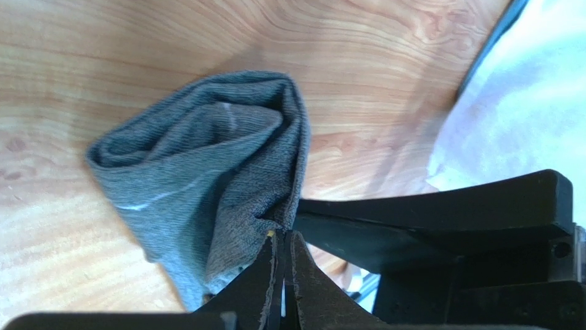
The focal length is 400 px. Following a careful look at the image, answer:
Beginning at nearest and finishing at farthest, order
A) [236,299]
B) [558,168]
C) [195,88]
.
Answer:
[236,299]
[195,88]
[558,168]

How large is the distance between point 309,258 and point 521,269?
3.18 inches

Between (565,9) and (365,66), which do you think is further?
(565,9)

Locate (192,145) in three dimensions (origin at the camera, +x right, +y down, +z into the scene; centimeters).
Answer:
(-3.9, -0.8, 15.6)

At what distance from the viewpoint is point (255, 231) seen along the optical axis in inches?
6.15

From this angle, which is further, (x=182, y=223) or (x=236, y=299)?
(x=182, y=223)

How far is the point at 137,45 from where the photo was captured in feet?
0.440

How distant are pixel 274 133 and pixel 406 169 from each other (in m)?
0.351

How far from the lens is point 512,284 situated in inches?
5.43

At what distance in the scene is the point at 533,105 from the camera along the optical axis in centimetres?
40.4

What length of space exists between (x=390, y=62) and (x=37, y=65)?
0.227 meters

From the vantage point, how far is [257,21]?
169 mm

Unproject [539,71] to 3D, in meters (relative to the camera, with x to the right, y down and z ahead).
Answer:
(0.253, -0.095, 0.419)

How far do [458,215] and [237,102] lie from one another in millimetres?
96

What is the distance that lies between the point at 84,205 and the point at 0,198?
0.031m

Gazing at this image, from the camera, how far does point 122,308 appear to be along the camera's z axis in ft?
0.676

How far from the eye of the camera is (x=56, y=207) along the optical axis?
0.143 metres

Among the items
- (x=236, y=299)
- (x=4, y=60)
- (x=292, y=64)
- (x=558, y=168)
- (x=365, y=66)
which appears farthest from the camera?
(x=558, y=168)

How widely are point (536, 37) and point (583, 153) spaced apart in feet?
0.441

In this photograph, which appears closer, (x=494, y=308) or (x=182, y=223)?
(x=494, y=308)

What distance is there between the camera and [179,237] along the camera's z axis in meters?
0.175

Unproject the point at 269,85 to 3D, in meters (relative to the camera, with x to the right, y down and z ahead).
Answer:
(-0.010, -0.033, 0.170)

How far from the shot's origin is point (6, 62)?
0.107 m
